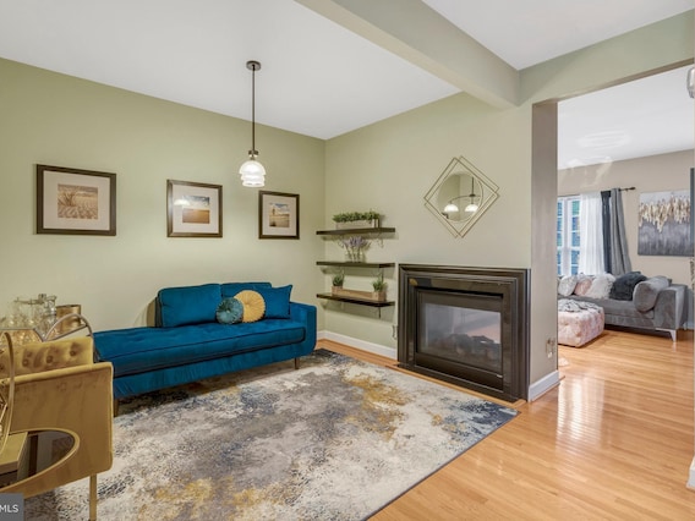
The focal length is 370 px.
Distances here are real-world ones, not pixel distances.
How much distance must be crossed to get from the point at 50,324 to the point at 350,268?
3.10 meters

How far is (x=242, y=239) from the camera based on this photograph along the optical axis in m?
4.29

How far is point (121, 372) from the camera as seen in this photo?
2.61 m

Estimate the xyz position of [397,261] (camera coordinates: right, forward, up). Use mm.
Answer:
(545, 4210, -7)

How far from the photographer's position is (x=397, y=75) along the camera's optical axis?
10.5ft

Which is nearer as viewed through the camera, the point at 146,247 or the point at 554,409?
the point at 554,409

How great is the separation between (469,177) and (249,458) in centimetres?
293

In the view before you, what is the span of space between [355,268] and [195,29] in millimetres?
2989

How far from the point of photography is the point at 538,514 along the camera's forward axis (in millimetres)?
1776

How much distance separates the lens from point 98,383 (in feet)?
5.59

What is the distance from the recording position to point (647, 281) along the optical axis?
5.40m

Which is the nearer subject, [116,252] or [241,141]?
[116,252]

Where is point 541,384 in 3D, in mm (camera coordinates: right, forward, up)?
(1631, 3242, -1050)

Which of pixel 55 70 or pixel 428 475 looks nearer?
pixel 428 475

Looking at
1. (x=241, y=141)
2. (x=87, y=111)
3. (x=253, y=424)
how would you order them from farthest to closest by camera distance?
1. (x=241, y=141)
2. (x=87, y=111)
3. (x=253, y=424)

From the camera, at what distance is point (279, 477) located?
199 cm

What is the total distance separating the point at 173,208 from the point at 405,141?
254 cm

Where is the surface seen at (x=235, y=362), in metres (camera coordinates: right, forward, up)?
(-0.98, 3.23, -0.89)

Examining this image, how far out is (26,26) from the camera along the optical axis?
2.41 metres

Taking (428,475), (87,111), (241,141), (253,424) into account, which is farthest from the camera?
(241,141)

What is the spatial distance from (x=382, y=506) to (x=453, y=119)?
324 cm

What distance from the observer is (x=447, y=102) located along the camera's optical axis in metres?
3.68

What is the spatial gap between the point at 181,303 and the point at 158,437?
4.51 ft
